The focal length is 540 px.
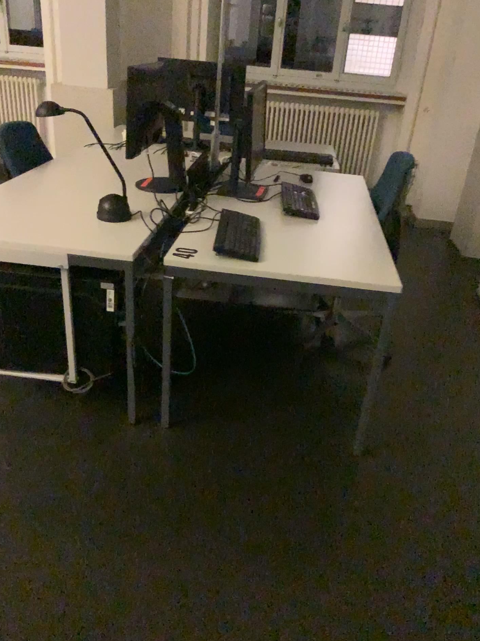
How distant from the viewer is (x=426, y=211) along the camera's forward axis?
4.83 meters

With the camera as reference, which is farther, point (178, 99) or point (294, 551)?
point (178, 99)

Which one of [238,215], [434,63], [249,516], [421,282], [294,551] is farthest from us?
[434,63]

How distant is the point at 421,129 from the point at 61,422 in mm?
3969

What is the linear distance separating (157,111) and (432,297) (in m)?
2.16

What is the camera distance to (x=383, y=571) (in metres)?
1.66

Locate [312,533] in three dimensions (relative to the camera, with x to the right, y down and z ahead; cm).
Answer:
(24, 69, 176)

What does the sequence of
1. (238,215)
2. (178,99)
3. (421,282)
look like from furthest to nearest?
(421,282) > (178,99) > (238,215)

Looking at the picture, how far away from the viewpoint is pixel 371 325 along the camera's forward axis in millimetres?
2886

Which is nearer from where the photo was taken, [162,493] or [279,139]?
[162,493]

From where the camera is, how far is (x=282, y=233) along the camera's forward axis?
2.18 meters

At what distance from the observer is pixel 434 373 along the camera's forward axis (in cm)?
270

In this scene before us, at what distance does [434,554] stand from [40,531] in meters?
1.25

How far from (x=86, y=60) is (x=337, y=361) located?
291 centimetres

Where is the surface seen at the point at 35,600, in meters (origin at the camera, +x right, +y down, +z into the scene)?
(-0.56, 0.77, 1.49)

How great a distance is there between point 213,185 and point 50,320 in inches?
44.4

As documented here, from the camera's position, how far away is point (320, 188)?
2.93 meters

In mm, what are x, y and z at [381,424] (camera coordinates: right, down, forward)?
(603, 444, 2311)

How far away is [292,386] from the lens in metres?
2.52

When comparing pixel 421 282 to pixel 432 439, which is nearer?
pixel 432 439

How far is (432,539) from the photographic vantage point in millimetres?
1787

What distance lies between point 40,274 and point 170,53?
3509mm

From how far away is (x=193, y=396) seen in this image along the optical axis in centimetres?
239
